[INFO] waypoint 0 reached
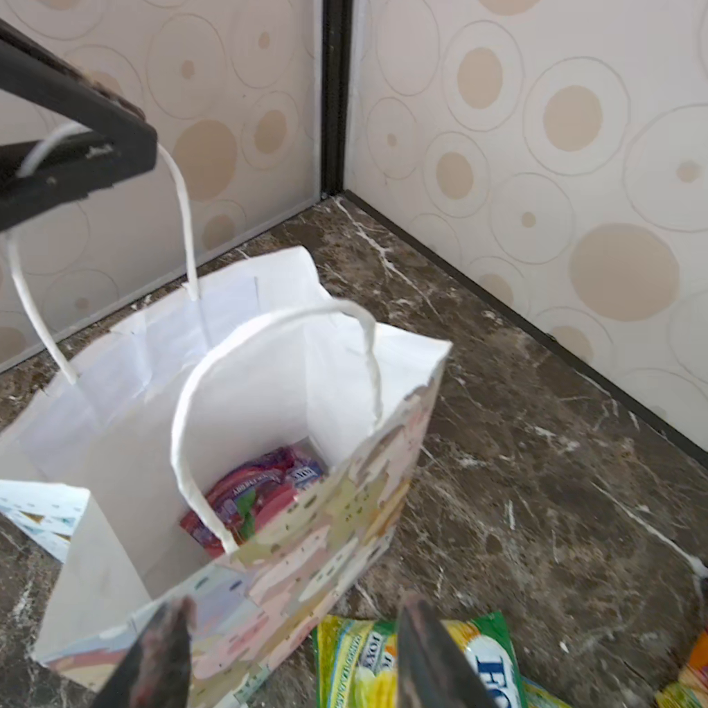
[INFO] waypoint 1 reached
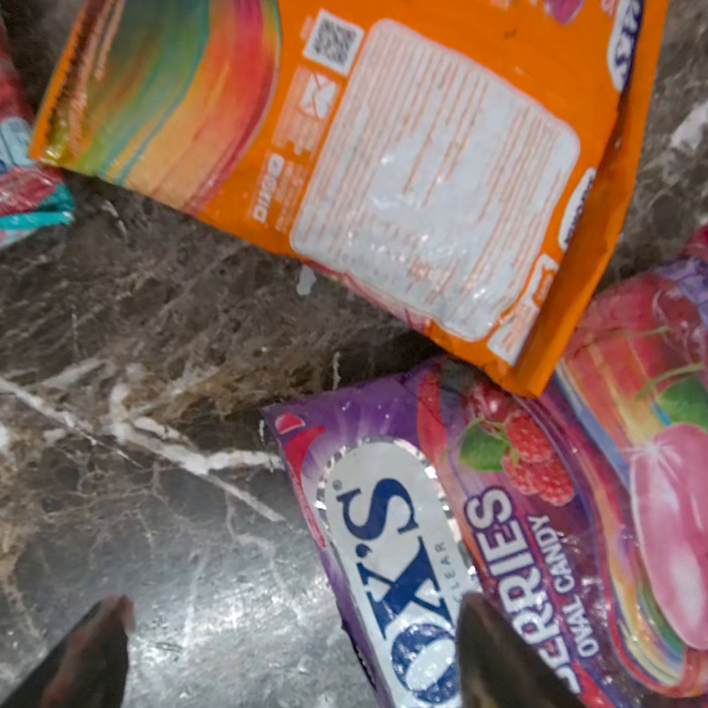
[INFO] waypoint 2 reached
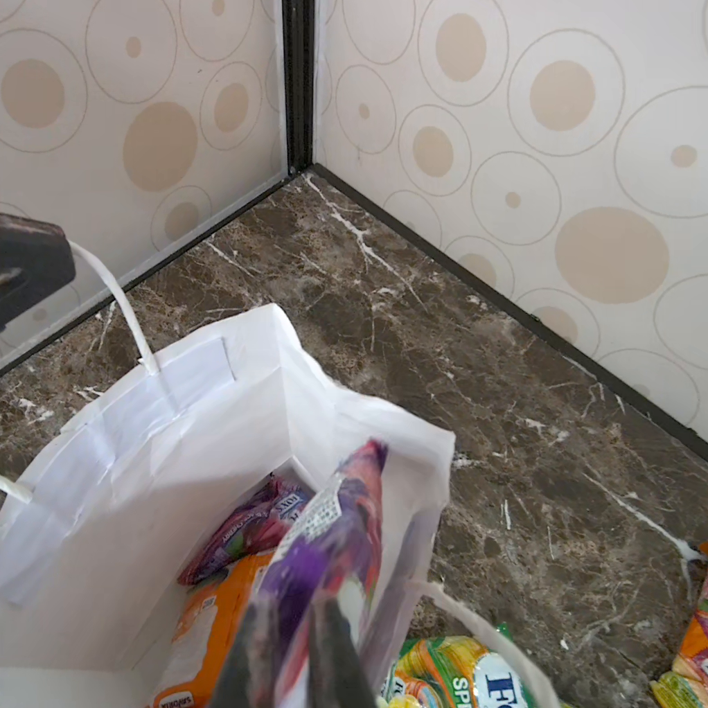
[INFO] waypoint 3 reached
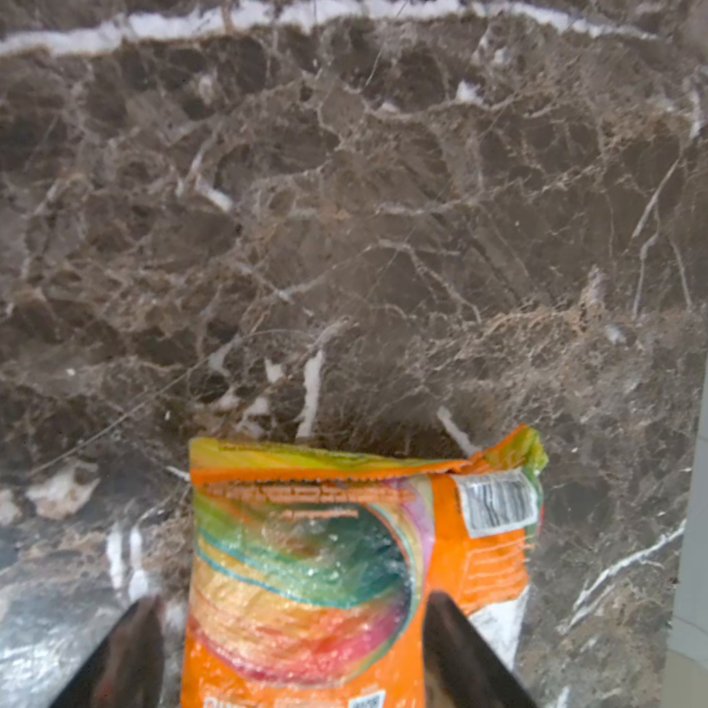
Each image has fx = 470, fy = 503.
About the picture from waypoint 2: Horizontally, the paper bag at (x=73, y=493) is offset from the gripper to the left.
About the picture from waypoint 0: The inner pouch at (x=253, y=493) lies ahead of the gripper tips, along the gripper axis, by 24 cm.
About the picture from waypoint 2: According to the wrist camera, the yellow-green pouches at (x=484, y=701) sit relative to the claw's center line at 28 cm down.
